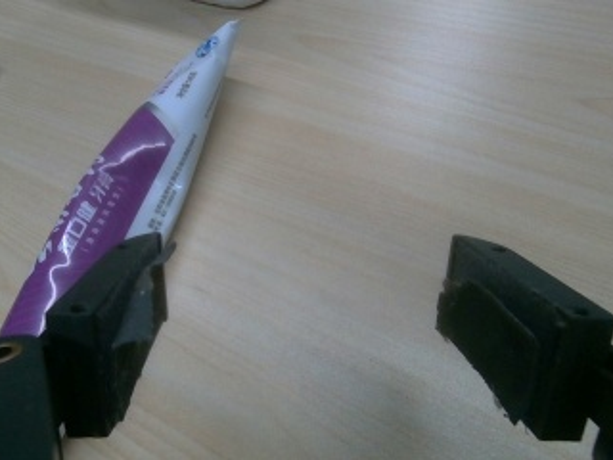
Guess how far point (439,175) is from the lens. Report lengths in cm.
18.1 cm
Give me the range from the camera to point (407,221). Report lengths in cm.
16.8 cm
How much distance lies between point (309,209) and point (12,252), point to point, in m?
0.126 m
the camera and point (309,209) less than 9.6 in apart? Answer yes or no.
yes
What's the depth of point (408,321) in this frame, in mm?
146 mm
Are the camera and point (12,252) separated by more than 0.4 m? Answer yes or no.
no
